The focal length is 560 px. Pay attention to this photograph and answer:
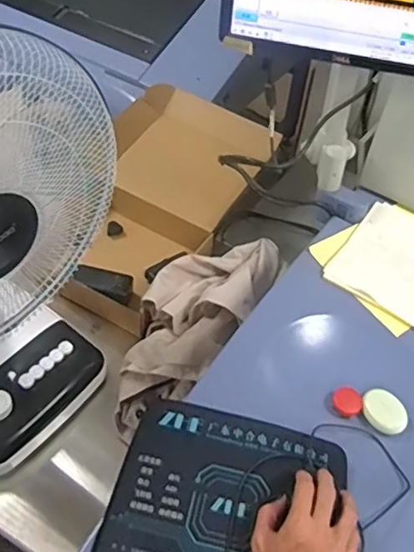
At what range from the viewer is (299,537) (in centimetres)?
58.5

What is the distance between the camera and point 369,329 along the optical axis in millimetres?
840

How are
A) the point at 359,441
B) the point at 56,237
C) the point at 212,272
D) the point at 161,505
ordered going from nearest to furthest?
the point at 161,505, the point at 359,441, the point at 56,237, the point at 212,272

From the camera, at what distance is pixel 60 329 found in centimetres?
105.8

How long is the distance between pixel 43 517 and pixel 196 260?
1.602 ft

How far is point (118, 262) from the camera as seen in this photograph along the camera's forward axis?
127.7 cm

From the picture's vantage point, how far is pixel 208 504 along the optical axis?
0.665m

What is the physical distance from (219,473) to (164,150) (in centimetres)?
90.2

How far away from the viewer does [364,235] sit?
0.939 metres

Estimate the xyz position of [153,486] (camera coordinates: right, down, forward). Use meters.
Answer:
(-0.058, 0.228, 0.672)

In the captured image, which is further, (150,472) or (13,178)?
(13,178)

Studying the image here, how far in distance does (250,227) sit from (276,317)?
81.0cm

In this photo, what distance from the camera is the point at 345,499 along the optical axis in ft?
2.053

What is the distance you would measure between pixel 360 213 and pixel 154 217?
1.589 feet

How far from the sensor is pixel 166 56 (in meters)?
1.487

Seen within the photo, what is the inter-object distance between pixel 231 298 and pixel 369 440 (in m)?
0.342

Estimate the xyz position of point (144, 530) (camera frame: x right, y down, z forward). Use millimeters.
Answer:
(-64, 262, 643)

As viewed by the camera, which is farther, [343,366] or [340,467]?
[343,366]

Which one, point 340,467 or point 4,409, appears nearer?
point 340,467

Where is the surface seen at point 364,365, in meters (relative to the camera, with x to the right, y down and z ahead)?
(0.223, 0.123, 0.807)

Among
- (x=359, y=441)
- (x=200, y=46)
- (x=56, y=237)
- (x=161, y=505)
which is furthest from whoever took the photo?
(x=200, y=46)

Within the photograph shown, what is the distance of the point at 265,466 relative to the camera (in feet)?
2.273

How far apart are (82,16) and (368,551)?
59.80 inches
